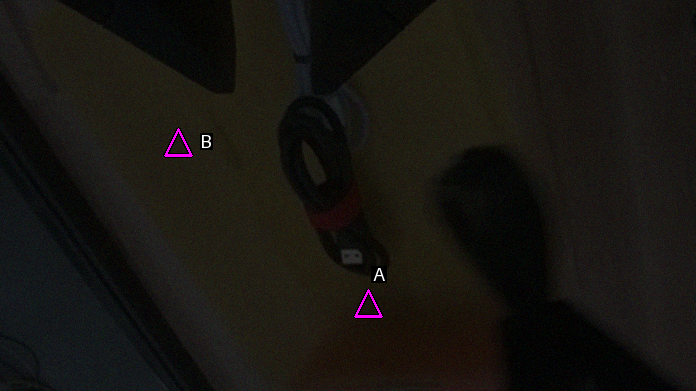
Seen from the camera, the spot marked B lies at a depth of 0.32 m.
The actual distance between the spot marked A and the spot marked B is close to 0.16 m.
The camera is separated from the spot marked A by 0.38 m.
